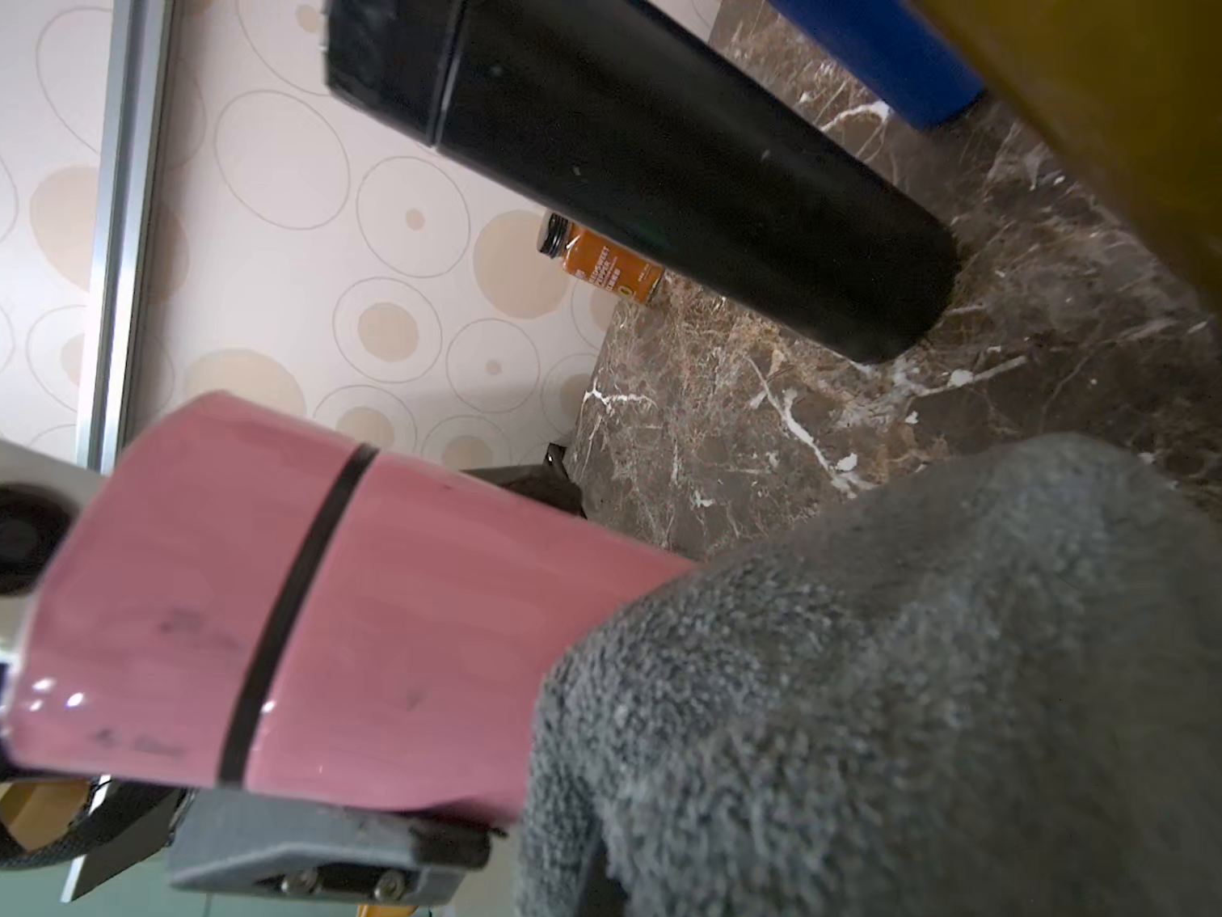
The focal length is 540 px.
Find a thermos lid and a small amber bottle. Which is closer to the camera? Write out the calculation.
Thermos lid: at (387, 38), depth ~ 13.6 cm
Small amber bottle: at (597, 260), depth ~ 46.9 cm
Comparison: 13.6 < 46.9
Answer: thermos lid
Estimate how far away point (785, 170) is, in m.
0.181
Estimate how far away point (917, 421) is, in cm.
22.3
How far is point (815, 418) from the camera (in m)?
0.277
